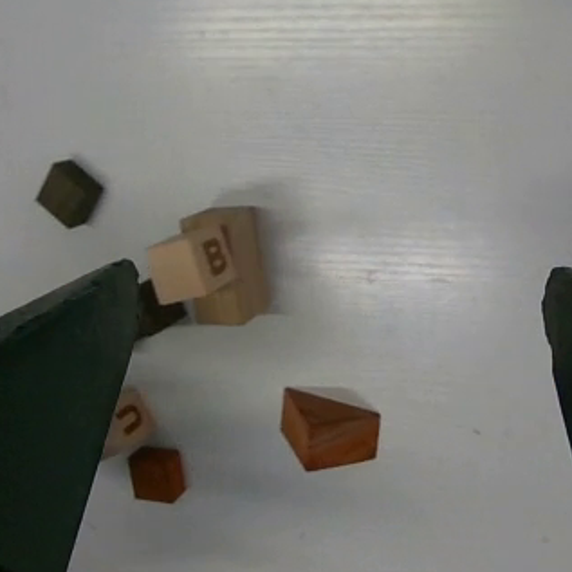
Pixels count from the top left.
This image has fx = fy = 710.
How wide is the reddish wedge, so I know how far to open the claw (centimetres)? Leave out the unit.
3.7
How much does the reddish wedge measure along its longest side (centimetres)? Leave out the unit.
5.5
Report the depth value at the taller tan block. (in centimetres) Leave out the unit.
38.3
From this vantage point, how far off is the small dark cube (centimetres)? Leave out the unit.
41.8
